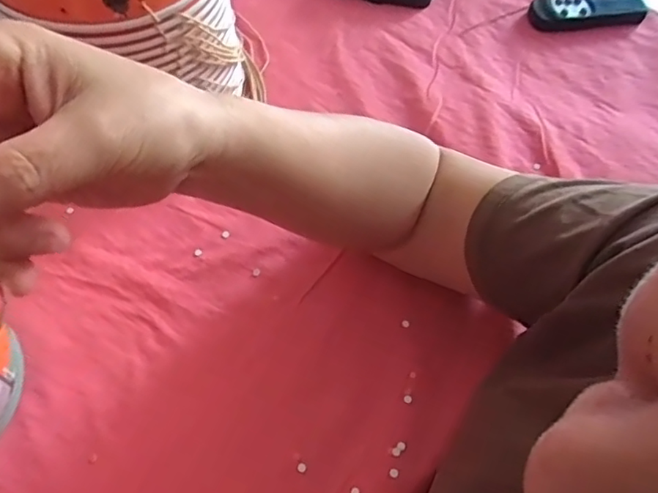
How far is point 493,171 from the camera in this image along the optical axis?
38.0cm

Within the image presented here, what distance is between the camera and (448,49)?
542 mm

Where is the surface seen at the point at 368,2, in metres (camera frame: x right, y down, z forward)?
(0.039, -0.244, 0.569)

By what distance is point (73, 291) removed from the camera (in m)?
0.408

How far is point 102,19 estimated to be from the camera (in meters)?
0.346

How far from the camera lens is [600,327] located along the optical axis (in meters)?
0.271

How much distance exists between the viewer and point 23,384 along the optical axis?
1.227ft

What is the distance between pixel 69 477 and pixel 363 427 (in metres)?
0.183

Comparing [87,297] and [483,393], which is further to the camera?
[87,297]

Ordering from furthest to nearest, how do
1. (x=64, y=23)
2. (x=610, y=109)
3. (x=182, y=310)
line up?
(x=610, y=109) → (x=182, y=310) → (x=64, y=23)

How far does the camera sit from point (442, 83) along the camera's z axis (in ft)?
1.708

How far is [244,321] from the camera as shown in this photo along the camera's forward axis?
0.404 meters

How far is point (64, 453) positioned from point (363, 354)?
0.200 m

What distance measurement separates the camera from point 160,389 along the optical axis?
37.7cm

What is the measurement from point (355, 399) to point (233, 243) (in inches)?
5.71

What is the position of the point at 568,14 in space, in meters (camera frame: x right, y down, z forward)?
(0.241, -0.233, 0.574)

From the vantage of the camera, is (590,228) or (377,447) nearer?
(590,228)

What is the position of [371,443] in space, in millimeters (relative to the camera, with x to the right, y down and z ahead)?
(27, 126, 366)

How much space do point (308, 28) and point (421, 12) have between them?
119mm

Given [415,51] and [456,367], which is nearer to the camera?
[456,367]

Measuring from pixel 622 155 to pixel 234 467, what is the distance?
1.312 ft

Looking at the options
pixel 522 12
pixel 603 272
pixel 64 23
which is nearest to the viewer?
pixel 603 272

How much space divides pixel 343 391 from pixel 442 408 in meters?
0.066
